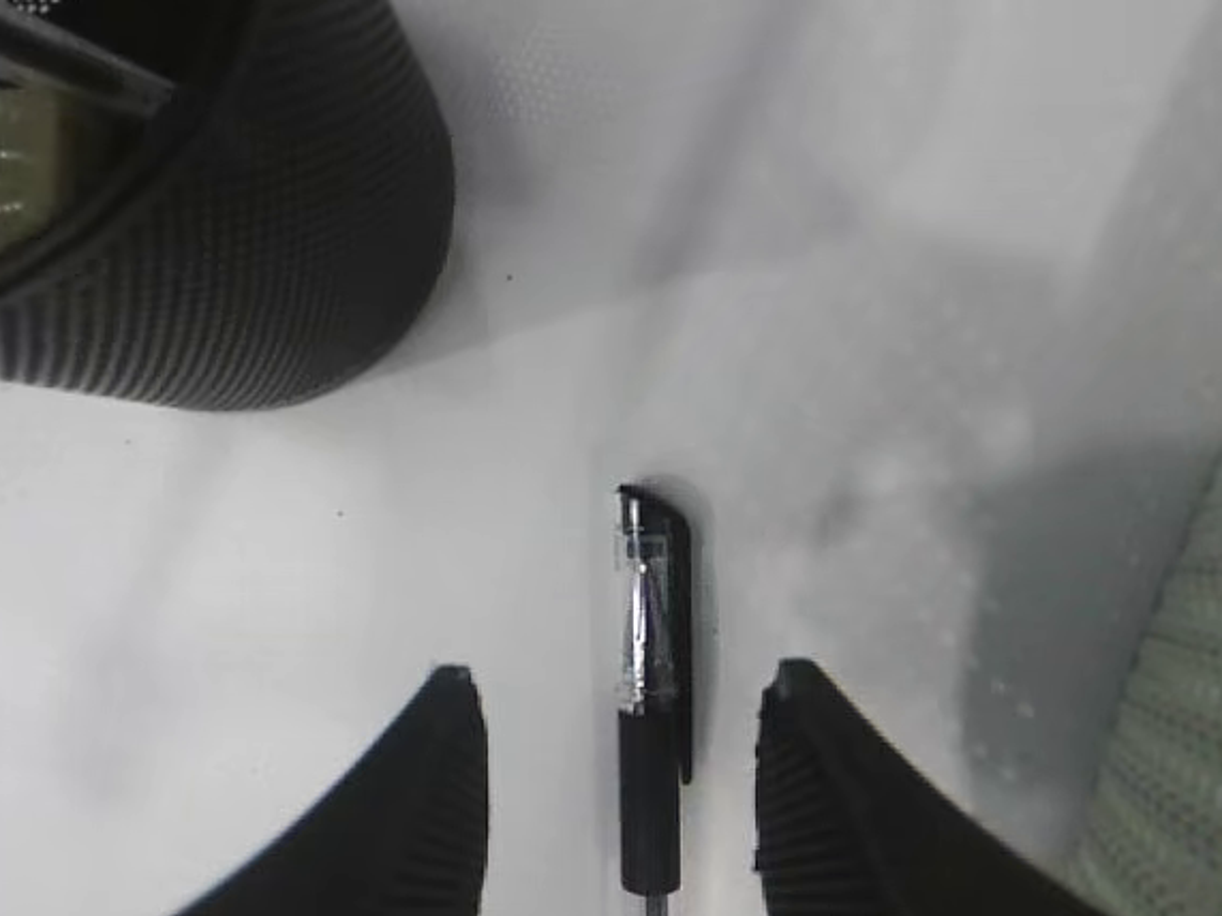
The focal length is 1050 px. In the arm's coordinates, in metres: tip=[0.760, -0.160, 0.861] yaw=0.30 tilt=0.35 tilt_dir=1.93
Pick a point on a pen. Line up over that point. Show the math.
Pen: at (653, 533)
Spot straight below the gripper: (616, 591)
Gap right in the picture ≈ 0.006 m
Gap up in the picture ≈ 0.011 m
Picture right, in the arm's axes = (cos(yaw), sin(yaw)) = (cos(0.30), sin(0.30)) = (0.955, 0.296)
Picture up, in the arm's axes = (-sin(yaw), cos(yaw)) = (-0.296, 0.955)
Move = gap right * picture right + gap up * picture up = 0.006 * (0.955, 0.296) + 0.011 * (-0.296, 0.955) = (0.002, 0.012) m
Goal = tip + move = (0.760, -0.160) + (0.002, 0.012) = (0.762, -0.148) m
Distance to move = sqrt(0.002^2 + 0.012^2) = 0.012 m
Already lined up (within 0.02 m)? 0.012 < 0.02, so yes
